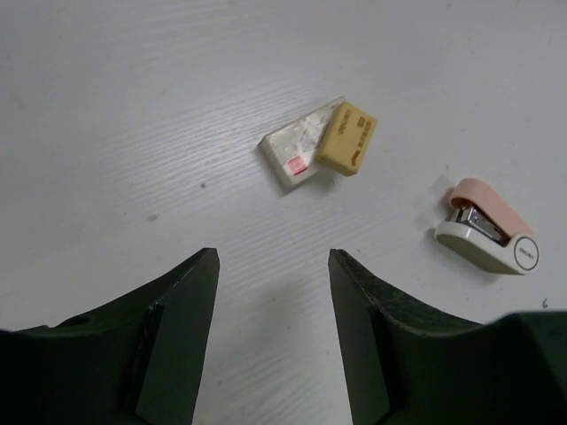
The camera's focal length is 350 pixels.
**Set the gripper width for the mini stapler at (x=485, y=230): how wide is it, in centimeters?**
4.1 cm.

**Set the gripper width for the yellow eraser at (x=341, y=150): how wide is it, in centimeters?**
2.3 cm.

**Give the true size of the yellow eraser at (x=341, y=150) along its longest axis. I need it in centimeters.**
3.4 cm.

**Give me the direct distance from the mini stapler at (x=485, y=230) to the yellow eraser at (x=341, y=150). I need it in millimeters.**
108 mm.

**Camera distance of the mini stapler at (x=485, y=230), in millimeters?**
210 mm.

